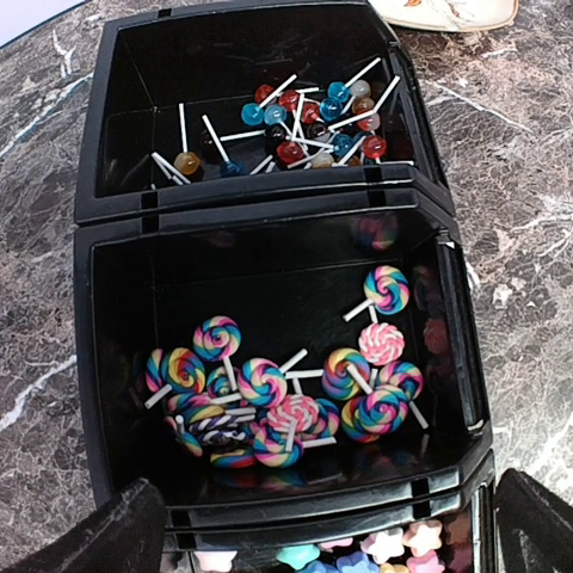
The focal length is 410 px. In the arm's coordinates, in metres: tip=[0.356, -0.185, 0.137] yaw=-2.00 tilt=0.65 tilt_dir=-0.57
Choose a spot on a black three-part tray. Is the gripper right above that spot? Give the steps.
Black three-part tray: at (263, 208)
Where the gripper would land: (308, 445)
Error right in the image ≈ -0.020 m
Error up in the image ≈ 0.096 m
Image right, in the arm's axes = (cos(yaw), sin(yaw)) = (cos(-2.00), sin(-2.00)) = (-0.416, -0.909)
Image up, in the arm's axes = (-sin(yaw), cos(yaw)) = (0.909, -0.416)
Move = error right · image right + error up · image up = -0.020 · (-0.416, -0.909) + 0.096 · (0.909, -0.416) = (0.096, -0.022) m
New position = tip + move = (0.356, -0.185) + (0.096, -0.022) = (0.452, -0.207) m
Length of the move = √(0.096² + (-0.022)²) = 0.098 m
Lined up (within 0.02 m)? 0.098 ≥ 0.02, so no
